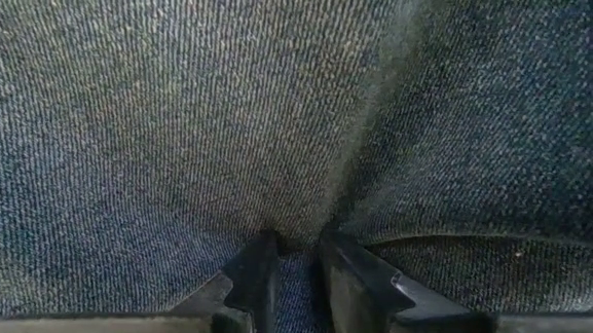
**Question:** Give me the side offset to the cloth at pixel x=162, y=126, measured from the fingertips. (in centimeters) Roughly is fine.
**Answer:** 4 cm left

